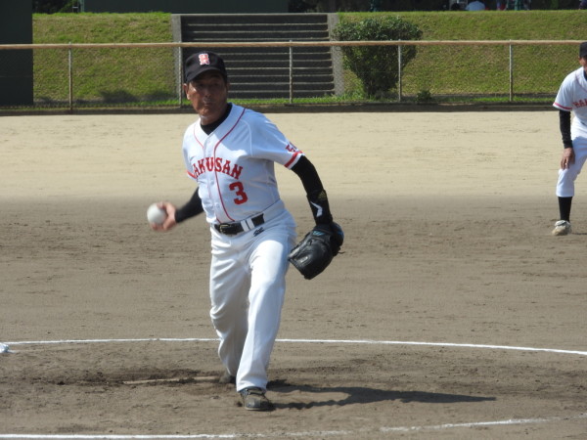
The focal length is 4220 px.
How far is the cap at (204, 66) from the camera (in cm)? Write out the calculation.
Edges: (183, 69), (226, 69)
Physical size ≈ 18.0 cm
Size in pixels = 226 - 183 = 43 px
Distance from the camera = focal length * physical size / size in pixels = 4220 * 18.0 / 43 = 1766.5 cm
